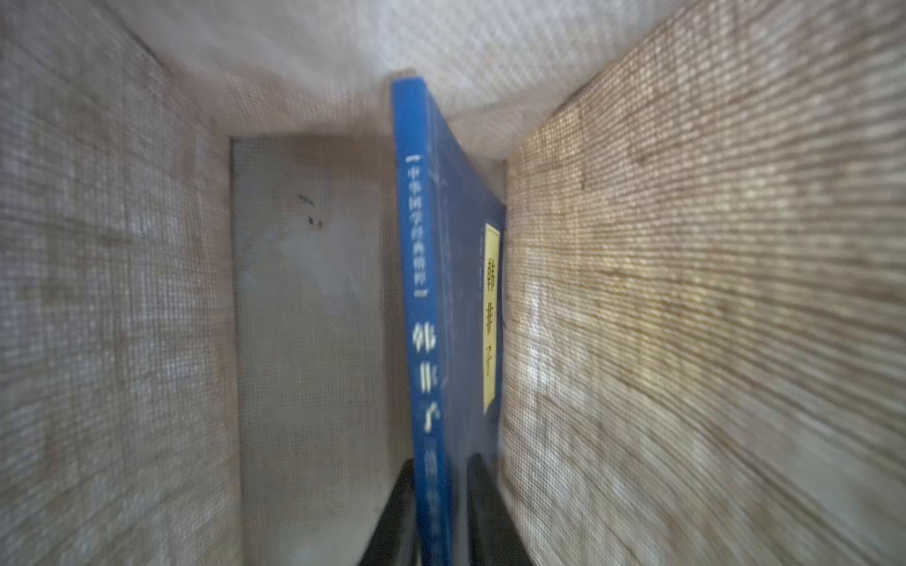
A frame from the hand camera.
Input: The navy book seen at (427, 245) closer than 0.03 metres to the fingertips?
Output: no
